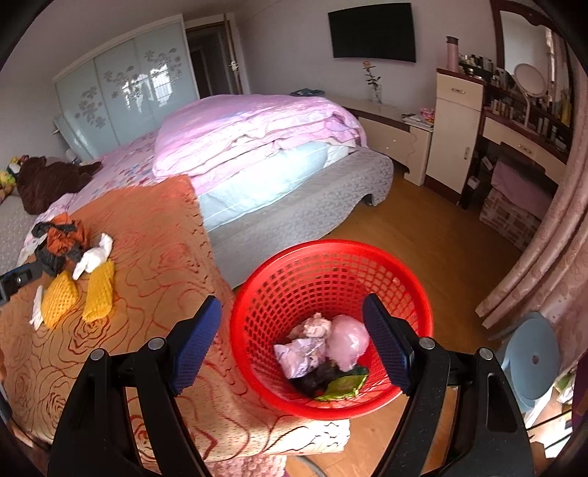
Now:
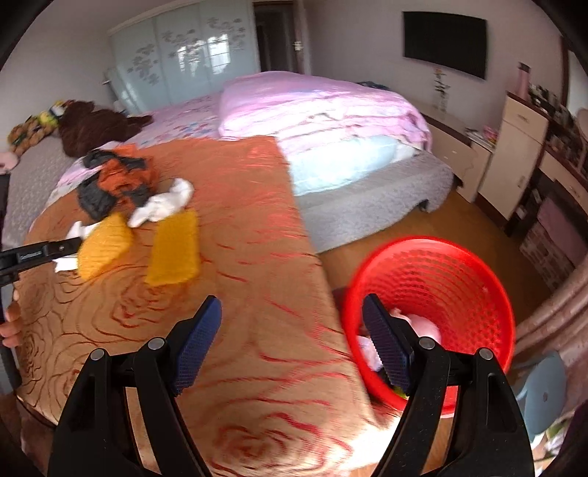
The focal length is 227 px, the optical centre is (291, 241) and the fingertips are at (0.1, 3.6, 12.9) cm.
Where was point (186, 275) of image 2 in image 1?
[106, 311]
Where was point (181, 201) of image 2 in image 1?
[105, 253]
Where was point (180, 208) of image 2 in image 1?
[105, 258]
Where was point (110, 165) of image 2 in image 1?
[51, 233]
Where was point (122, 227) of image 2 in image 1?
[69, 280]
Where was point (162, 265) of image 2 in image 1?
[91, 306]
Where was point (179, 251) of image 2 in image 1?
[100, 294]
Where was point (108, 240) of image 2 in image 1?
[61, 293]
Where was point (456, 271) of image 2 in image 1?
[362, 267]
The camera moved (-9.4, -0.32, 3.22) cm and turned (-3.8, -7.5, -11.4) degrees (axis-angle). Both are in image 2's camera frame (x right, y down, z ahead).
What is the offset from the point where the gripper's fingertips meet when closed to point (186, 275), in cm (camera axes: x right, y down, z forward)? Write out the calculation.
Same point in image 1: (106, 311)
Lens distortion: too large to triangulate
Estimated depth ≈ 16.0 cm
Right of the camera ≈ -8.1 cm
Down from the camera ≈ 2.6 cm
From the fingertips = (right, down, depth) − fingertips = (-8.1, 2.6, 16.0) − (0.1, 3.6, 12.9) = (-8.2, -1.0, 3.1) cm
If I closed now, would that point be between the fingertips? no
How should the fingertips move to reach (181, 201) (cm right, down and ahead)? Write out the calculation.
Same point in image 1: (105, 253)
Lens distortion: too large to triangulate
Estimated depth ≈ 22.6 cm
Right of the camera ≈ -12.1 cm
Down from the camera ≈ -4.4 cm
From the fingertips = (right, down, depth) − fingertips = (-12.1, -4.4, 22.6) − (0.1, 3.6, 12.9) = (-12.2, -8.0, 9.7) cm
If I closed now, would that point be between the fingertips? no
